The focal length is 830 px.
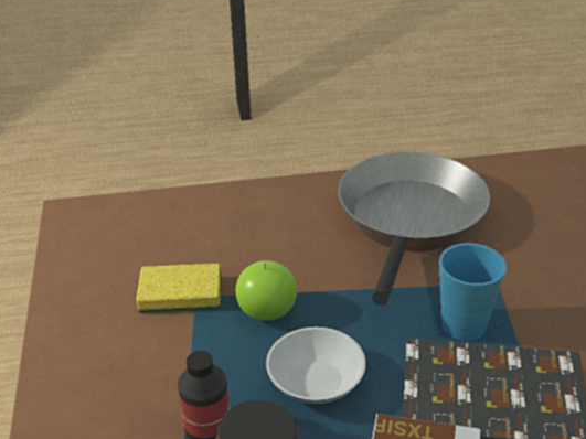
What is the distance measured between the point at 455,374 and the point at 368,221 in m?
0.370

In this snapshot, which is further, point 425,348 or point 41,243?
point 41,243

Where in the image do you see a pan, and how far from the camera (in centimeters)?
(412, 205), 136.2 centimeters

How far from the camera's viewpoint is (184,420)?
0.974m

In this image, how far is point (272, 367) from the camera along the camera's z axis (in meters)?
1.046

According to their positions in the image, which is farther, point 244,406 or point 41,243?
point 41,243

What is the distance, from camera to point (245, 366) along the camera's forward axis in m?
1.085

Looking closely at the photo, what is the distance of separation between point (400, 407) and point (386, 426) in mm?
242

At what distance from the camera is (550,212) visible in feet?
4.415

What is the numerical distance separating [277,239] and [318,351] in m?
0.262

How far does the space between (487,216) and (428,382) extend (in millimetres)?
412

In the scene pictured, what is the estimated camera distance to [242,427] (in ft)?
2.726

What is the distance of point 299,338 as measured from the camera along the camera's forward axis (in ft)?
3.566

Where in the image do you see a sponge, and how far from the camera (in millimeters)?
[179,288], 1173 millimeters

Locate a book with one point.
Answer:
[503, 397]

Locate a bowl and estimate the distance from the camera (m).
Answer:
[316,364], 1.079 m

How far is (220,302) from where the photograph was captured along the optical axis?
46.50 inches

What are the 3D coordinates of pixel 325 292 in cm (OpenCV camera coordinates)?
(4.6, 10.6, 119.8)

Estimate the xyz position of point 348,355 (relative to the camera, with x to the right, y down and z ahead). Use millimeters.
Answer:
(71, 176, 1071)

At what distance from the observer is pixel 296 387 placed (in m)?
1.048
